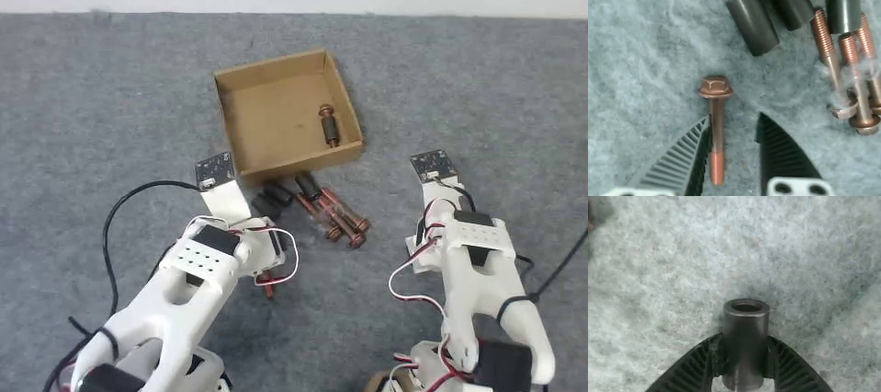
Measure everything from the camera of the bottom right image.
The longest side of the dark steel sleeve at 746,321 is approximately 37 mm.
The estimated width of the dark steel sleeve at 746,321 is 17 mm.
